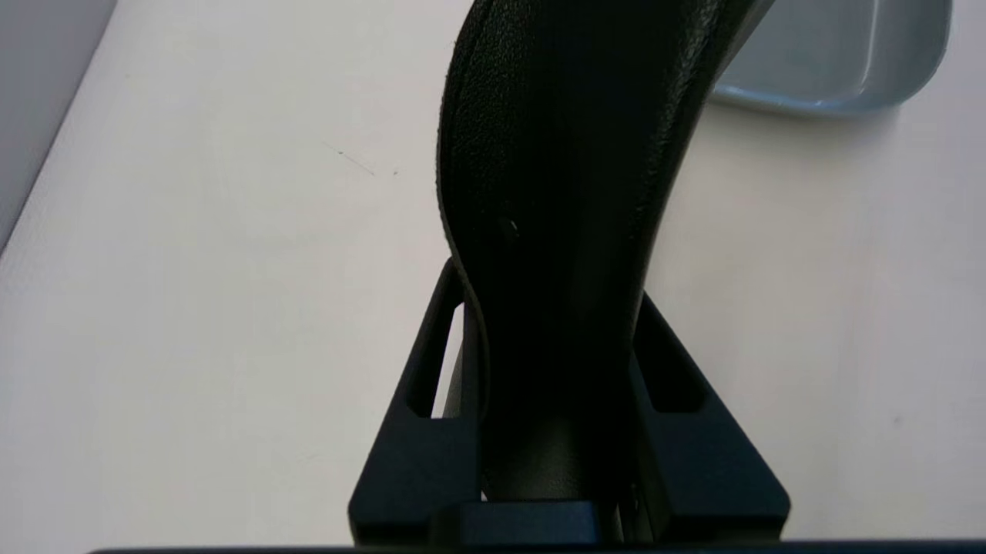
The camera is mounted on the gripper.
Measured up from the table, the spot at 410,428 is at 132 mm.
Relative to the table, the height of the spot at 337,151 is 0 mm.
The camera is 211 mm above the table.
